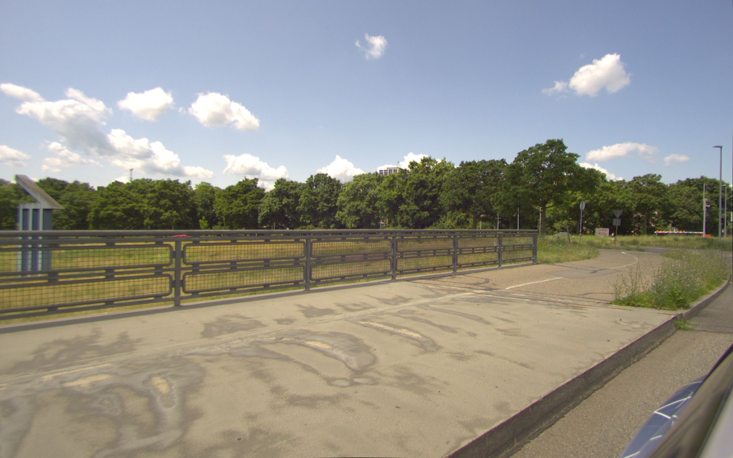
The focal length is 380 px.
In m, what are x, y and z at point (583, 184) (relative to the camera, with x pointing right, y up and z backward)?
(21.38, 3.75, -36.59)

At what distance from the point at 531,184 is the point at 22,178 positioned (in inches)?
2683

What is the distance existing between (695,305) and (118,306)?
30.5 meters

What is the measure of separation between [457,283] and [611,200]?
74572mm

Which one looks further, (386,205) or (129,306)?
(386,205)

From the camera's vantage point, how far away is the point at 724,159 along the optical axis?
108ft

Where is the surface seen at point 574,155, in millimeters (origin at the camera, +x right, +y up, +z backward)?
(21475, 6663, -38169)

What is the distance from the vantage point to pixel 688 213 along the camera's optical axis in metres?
72.1

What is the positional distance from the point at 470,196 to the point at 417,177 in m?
9.90

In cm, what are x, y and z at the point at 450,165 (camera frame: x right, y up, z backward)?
(1385, 888, -5895)

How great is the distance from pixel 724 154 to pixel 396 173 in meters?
36.6

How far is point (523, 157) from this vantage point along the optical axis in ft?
128

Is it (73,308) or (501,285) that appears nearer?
(501,285)

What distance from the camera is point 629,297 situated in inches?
257

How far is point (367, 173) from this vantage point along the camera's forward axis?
69975 mm

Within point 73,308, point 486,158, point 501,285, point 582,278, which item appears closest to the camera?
point 501,285

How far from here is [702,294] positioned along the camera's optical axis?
291 inches

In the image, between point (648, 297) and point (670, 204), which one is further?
point (670, 204)

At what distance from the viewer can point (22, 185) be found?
54.2 meters

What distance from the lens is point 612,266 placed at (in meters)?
12.2

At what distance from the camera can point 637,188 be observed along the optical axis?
72967 millimetres

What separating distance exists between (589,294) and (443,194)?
4463 cm

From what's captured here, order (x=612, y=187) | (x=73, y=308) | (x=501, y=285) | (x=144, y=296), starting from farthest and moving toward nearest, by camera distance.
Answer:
(x=612, y=187), (x=73, y=308), (x=144, y=296), (x=501, y=285)
